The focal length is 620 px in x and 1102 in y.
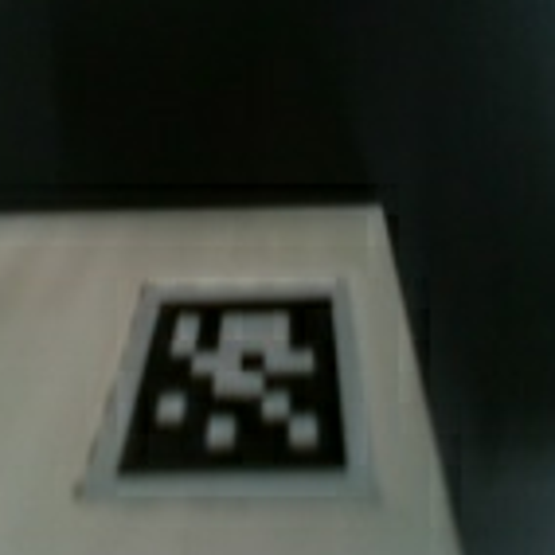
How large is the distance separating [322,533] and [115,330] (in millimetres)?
28

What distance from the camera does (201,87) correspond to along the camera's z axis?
3.36 inches

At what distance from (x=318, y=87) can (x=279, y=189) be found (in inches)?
0.39

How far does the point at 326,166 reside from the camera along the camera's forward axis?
0.09 metres

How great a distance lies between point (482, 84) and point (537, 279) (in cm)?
1.9

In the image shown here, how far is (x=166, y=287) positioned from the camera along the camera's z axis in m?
0.07

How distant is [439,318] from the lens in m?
0.09

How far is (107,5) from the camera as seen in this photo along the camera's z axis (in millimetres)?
83

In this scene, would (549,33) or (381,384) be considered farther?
(549,33)

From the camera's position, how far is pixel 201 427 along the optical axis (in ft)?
0.18

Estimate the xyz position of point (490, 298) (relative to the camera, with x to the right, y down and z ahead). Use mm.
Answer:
(31, 2, 91)

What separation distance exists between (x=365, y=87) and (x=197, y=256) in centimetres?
2.8

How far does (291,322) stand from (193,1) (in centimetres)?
3.2

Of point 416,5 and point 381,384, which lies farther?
point 416,5

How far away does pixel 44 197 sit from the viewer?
0.09 meters

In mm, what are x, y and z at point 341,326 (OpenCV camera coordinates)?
(7, 3, 65)

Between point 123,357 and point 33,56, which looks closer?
point 123,357

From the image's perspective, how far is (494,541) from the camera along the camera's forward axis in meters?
0.10

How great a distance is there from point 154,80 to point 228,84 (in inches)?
0.41

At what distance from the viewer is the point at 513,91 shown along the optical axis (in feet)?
0.28

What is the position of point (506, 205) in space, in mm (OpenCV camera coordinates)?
(33, -6, 88)
